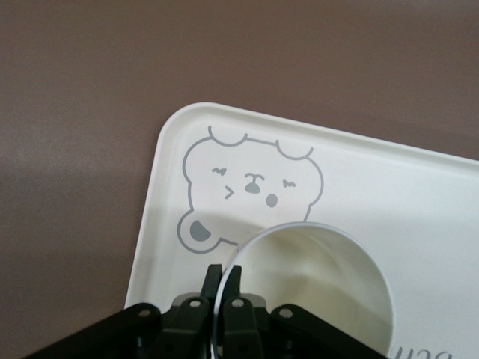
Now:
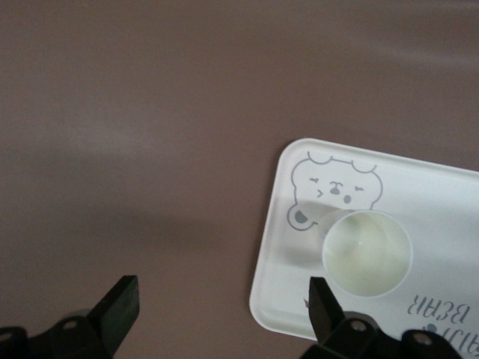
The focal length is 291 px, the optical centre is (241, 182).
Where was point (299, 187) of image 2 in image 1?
[196, 182]
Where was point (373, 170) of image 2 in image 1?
[309, 156]
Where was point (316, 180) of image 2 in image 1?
[224, 171]
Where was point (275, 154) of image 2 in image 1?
[155, 128]
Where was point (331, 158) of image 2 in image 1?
[245, 136]
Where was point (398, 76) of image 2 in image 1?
[340, 19]
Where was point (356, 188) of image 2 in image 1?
[285, 184]
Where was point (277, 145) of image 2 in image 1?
[158, 115]
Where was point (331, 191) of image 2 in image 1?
[247, 189]
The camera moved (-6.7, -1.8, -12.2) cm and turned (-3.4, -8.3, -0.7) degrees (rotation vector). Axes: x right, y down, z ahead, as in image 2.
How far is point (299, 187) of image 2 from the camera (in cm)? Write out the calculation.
Same point in image 1: (196, 182)
Lens distortion: small
Without the rotation = (196, 182) rotated by (3.4, 8.3, 0.7) degrees = (239, 164)
Disparity in x = 239 - 299 = -60 px
Pixels from centre = 239 - 241 = -2 px
Depth = (focal length × move right - pixels from centre × move ahead) / disparity = (291 × (-6.7) - (-2) × (-12.2)) / (-60) = (-1949.7 - 24.4) / (-60) = -1974.1 / (-60) = 32.9 cm
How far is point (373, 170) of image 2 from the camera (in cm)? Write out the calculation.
Same point in image 1: (309, 156)
Lens distortion: small
Without the rotation = (309, 156) rotated by (3.4, 8.3, 0.7) degrees = (356, 138)
Disparity in y = 138 - 170 = -32 px
Pixels from centre = 138 - 182 = -44 px
Depth = (focal length × move down - pixels from centre × move ahead) / disparity = (291 × (-1.8) - (-44) × (-12.2)) / (-32) = (-523.8 - 536.8) / (-32) = -1060.6 / (-32) = 33.1 cm
